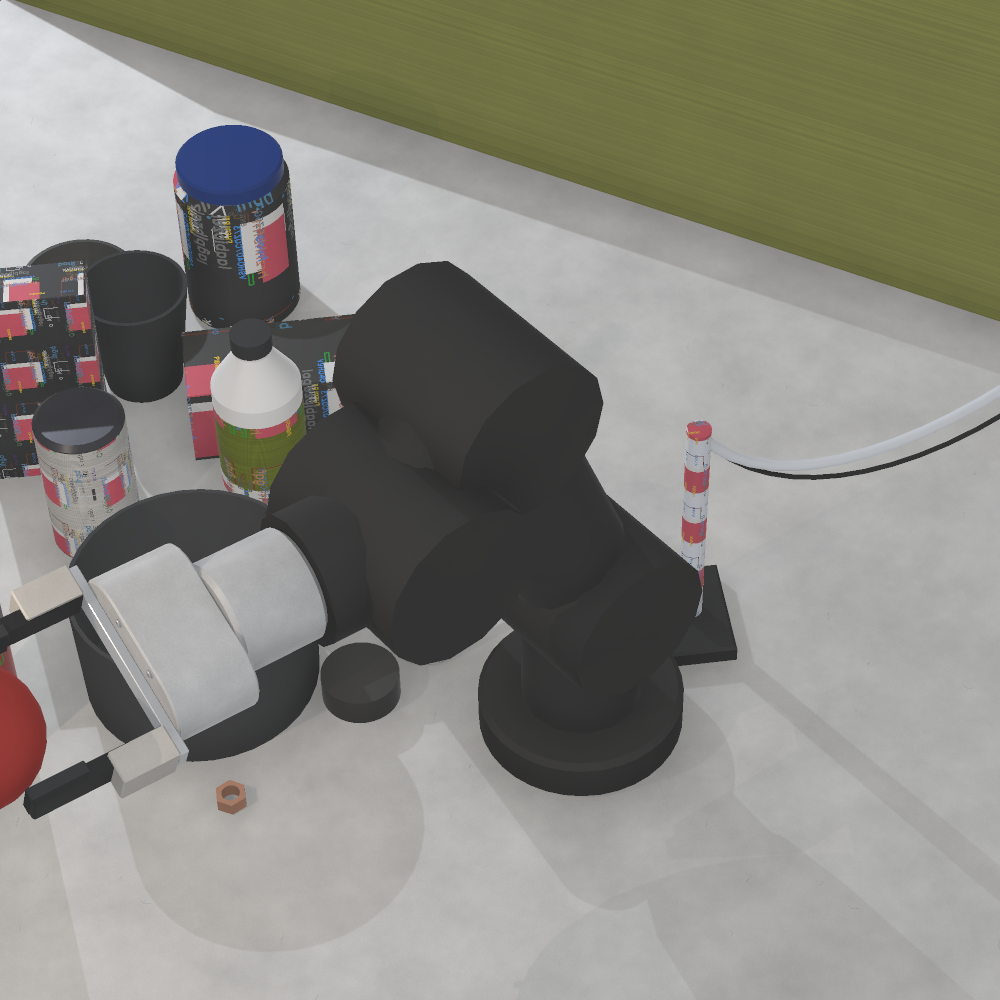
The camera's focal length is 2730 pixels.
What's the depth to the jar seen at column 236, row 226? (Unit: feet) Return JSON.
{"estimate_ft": 6.8}

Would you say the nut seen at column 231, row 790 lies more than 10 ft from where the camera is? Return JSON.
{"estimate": false}

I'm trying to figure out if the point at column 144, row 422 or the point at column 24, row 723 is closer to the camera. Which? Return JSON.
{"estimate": "point at column 24, row 723"}

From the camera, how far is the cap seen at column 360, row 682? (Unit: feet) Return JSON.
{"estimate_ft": 6.2}

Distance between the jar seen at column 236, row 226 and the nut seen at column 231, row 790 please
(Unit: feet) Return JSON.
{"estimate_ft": 1.5}

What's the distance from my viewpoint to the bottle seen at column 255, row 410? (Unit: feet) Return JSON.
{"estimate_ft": 6.4}

